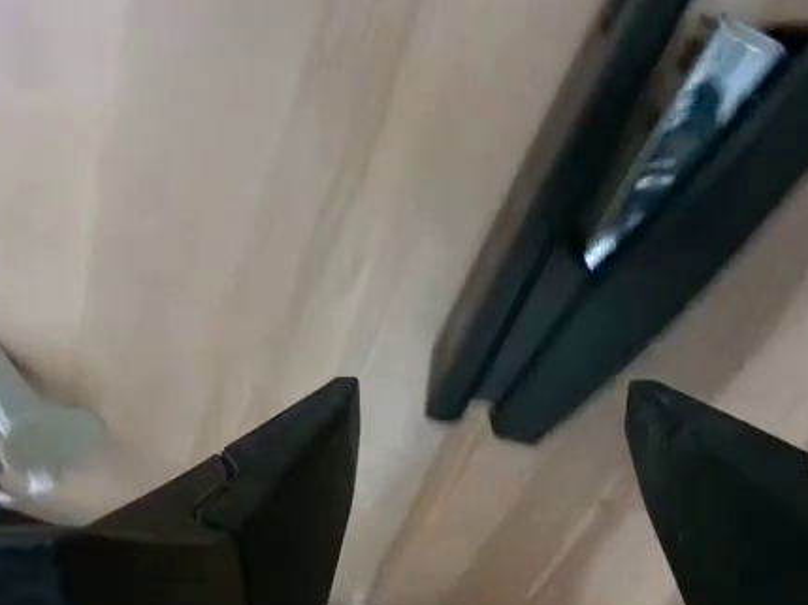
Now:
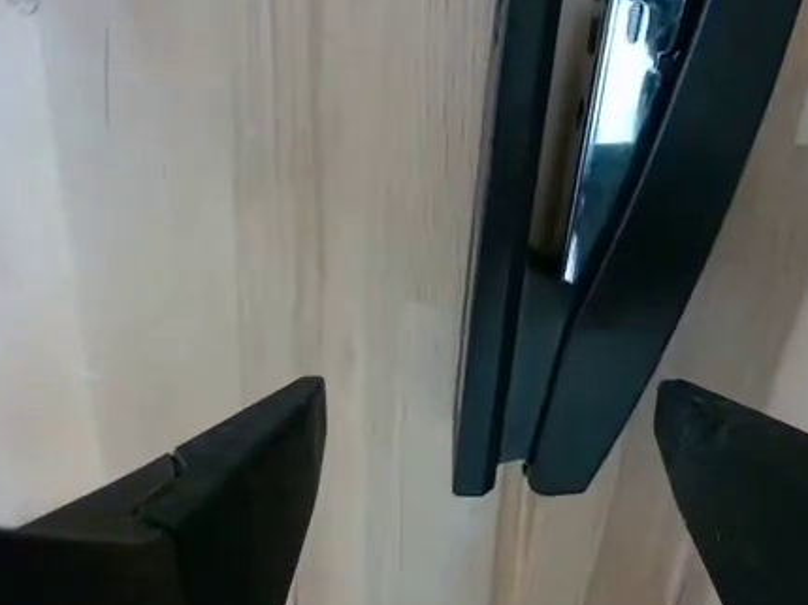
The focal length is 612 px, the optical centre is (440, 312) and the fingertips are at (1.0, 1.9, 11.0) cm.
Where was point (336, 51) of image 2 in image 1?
out of view
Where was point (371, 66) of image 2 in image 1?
[476, 5]
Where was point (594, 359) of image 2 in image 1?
[586, 335]
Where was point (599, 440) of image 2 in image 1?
[560, 404]
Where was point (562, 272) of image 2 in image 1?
[584, 255]
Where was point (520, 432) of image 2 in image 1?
[500, 379]
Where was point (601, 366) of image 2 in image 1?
[590, 343]
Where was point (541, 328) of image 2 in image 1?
[550, 297]
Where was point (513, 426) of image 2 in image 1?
[496, 373]
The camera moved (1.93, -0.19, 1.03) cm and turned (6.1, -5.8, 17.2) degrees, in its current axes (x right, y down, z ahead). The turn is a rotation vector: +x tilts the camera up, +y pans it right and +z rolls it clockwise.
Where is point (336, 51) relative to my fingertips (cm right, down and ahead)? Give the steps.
Match in image 1: out of view, so can't triangulate
Depth by eye ≈ 14.3 cm
Right of the camera = (x - centre x) · depth / focal length = (336 - 440) · 14.3 / 612 = -2.4 cm
Down from the camera = (y - centre y) · depth / focal length = (51 - 312) · 14.3 / 612 = -6.1 cm
From the fingertips = (right, down, depth) - fingertips = (-2.4, -6.1, 14.3) - (1.0, 1.9, 11.0) = (-3.4, -8.0, 3.3) cm
Is that point where the fingertips would close? no
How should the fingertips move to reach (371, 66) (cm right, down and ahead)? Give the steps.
Match in image 1: (476, 5)
Lens distortion: small
With the camera's turn undone = (476, 5) rotated by (-6.1, 5.8, -17.2) degrees = (455, 75)
Disparity in x = 455 - 371 = 84 px
Pixels from centre = 455 - 440 = 15 px
Depth = (focal length · move right - pixels from centre · move ahead) / disparity = (612 · 1.93 - 15 · 1.03) / 84 = (1181.16 - 15.45) / 84 = 1165.71 / 84 = 13.9 cm
Right of the camera = (x - centre x) · depth / focal length = (371 - 440) · 13.9 / 612 = -1.6 cm
Down from the camera = (y - centre y) · depth / focal length = (66 - 312) · 13.9 / 612 = -5.6 cm
From the fingertips = (right, down, depth) - fingertips = (-1.6, -5.6, 13.9) - (1.0, 1.9, 11.0) = (-2.6, -7.5, 2.9) cm
Is that point where the fingertips would close? no
